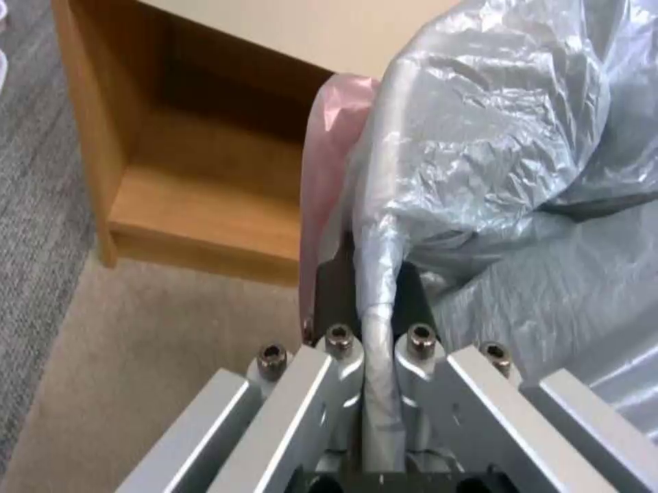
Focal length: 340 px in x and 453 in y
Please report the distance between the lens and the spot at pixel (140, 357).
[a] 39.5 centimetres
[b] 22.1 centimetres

a

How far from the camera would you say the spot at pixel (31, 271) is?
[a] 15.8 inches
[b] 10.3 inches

a

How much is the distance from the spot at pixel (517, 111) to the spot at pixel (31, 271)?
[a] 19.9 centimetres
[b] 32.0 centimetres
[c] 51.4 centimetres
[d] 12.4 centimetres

c

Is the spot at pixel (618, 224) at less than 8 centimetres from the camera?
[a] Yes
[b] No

b

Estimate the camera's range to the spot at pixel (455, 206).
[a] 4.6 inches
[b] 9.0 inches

a

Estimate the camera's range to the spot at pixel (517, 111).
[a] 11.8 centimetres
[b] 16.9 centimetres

a

